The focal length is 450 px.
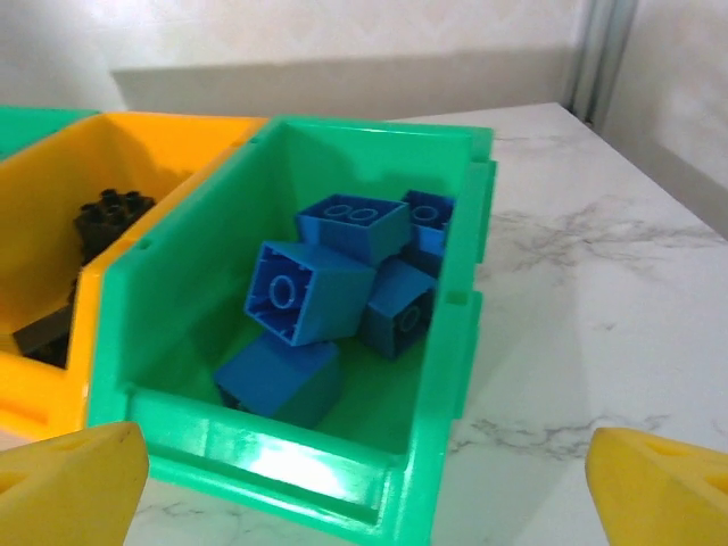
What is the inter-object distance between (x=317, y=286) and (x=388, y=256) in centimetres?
5.0

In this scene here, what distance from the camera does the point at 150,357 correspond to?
166 millimetres

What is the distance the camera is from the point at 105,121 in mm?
271

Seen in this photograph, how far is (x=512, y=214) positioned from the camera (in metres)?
0.30

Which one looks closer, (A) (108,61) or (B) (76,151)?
(B) (76,151)

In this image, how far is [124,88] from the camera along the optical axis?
1.370 ft

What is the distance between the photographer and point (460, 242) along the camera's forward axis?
158 millimetres

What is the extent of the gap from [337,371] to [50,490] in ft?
0.41

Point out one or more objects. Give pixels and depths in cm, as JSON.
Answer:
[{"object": "green bin", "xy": [446, 375], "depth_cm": 12.6}]

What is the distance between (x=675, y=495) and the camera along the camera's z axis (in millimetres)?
68

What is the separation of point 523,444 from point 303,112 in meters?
0.38

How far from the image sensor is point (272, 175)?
24.1 cm

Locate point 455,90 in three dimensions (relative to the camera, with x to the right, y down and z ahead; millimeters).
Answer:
(94, -191, 458)

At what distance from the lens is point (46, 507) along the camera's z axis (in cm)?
6.7

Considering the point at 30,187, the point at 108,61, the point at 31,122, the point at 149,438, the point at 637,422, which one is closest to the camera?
the point at 149,438

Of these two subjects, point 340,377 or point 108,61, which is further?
point 108,61

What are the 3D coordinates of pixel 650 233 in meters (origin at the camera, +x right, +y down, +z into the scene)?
(0.180, -0.027, 0.279)

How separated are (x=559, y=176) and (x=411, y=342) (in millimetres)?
203
